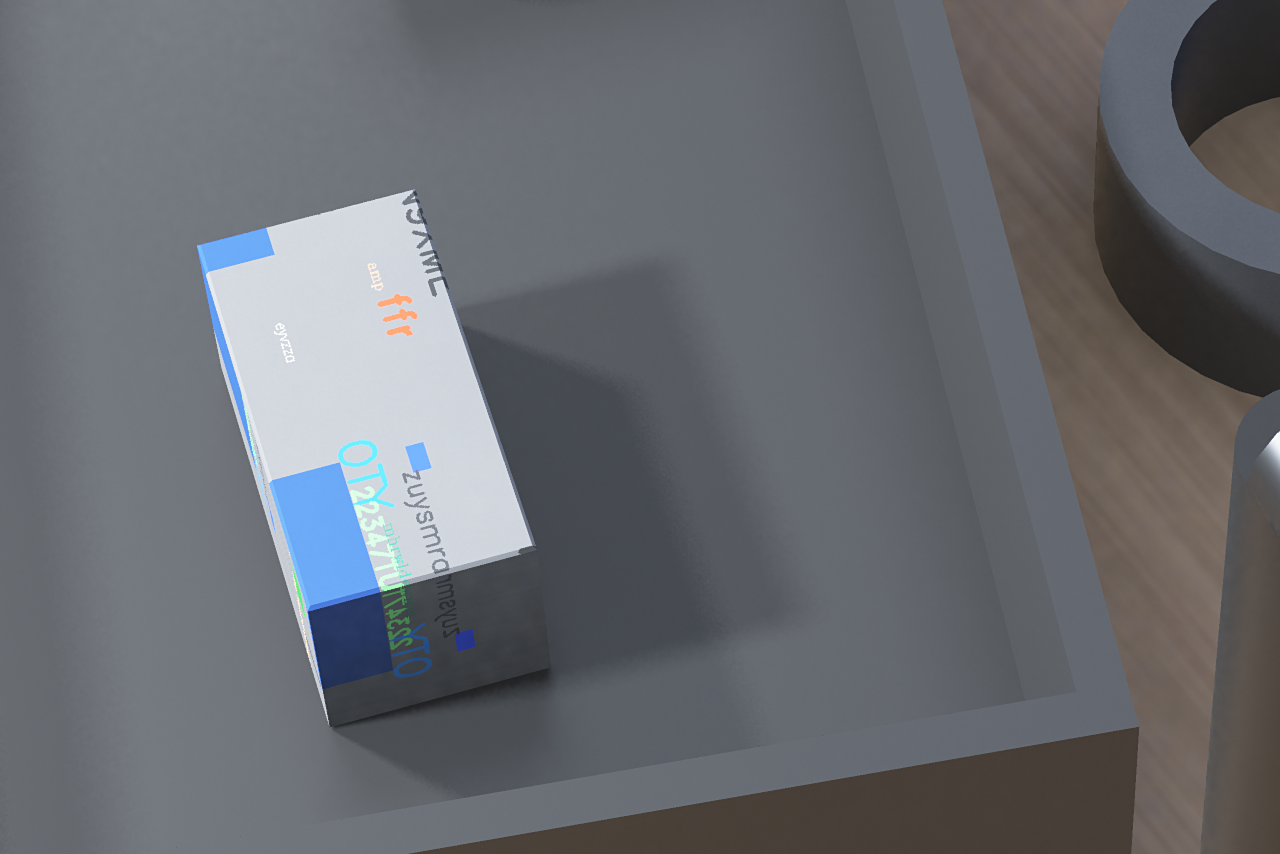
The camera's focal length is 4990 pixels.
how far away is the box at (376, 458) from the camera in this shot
1.086 m.
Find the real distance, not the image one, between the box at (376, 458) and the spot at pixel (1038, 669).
Looks like 0.151 m.
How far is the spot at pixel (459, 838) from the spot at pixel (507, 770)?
About 0.093 m.
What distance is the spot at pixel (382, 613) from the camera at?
It's about 1.074 m away.
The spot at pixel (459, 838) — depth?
It's 1.003 m away.
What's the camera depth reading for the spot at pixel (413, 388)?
Somewhere near 1.096 m.
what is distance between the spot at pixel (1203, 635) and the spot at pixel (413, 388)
Looks like 0.184 m.
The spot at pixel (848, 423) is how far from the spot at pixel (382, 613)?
Straight line: 0.132 m.
